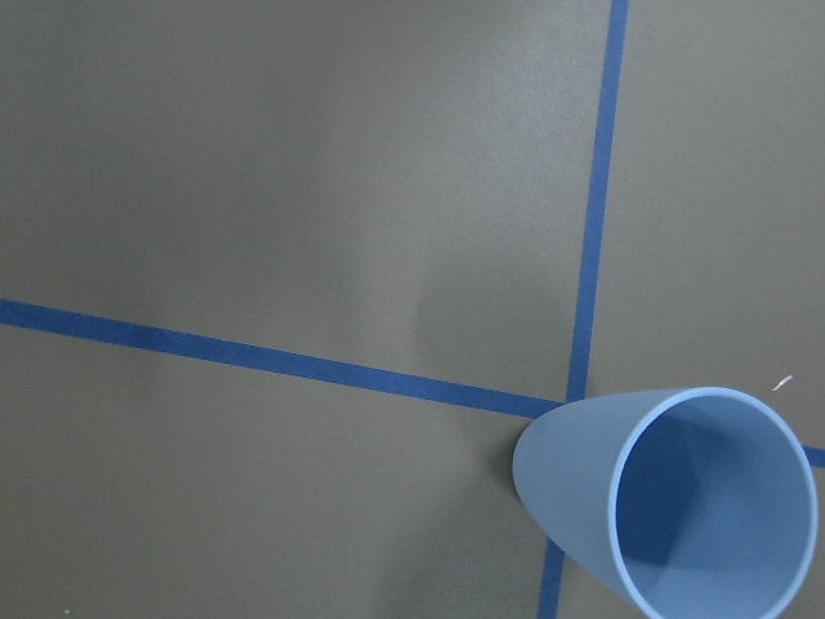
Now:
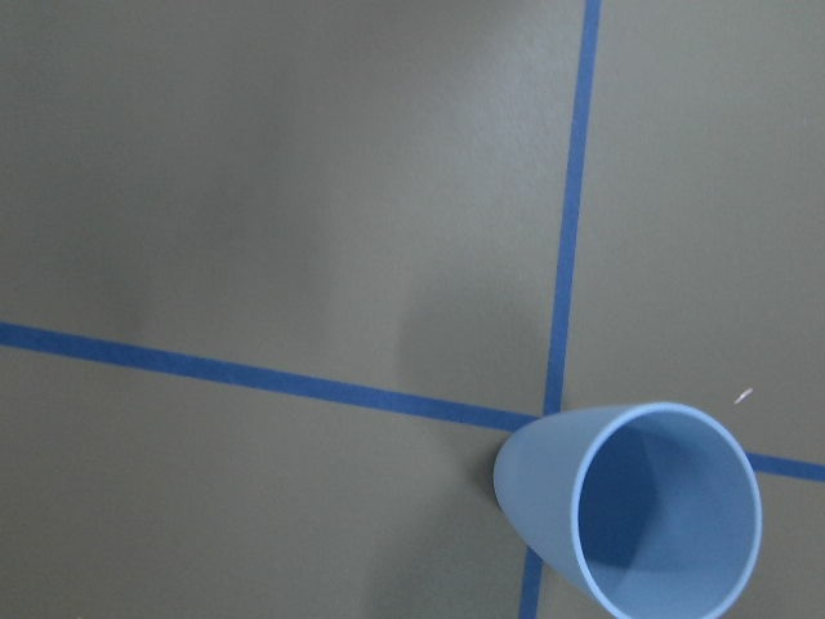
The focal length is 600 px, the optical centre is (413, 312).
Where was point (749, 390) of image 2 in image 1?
[789, 376]
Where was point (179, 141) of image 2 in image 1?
[177, 102]
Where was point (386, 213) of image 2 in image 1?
[399, 182]
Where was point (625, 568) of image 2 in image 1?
[661, 565]
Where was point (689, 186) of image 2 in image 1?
[724, 157]
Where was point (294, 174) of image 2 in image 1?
[300, 139]
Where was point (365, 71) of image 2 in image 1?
[377, 29]
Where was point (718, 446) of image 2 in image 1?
[769, 433]
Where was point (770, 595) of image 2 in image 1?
[809, 597]
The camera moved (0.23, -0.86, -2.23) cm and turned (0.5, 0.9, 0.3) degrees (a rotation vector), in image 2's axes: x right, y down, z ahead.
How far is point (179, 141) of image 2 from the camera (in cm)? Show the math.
In image 1: (177, 102)
Lens distortion: small
Corrected for the turn = (177, 102) rotated by (-0.5, -0.9, -0.3) degrees = (166, 108)
Parallax in y = 108 - 141 = -33 px
Pixels from centre = 108 - 312 = -204 px
Depth = (focal length * move down - pixels from centre * move ahead) / parallax = (600 * (-0.86) - (-204) * (-2.23)) / (-33) = (-516 - 454.92) / (-33) = -970.92 / (-33) = 29.4 cm
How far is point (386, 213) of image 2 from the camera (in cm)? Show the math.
In image 1: (399, 182)
Lens distortion: small
Corrected for the turn = (399, 182) rotated by (-0.5, -0.9, -0.3) degrees = (389, 188)
Parallax in y = 188 - 213 = -25 px
Pixels from centre = 188 - 312 = -124 px
Depth = (focal length * move down - pixels from centre * move ahead) / parallax = (600 * (-0.86) - (-124) * (-2.23)) / (-25) = (-516 - 276.52) / (-25) = -792.52 / (-25) = 31.7 cm
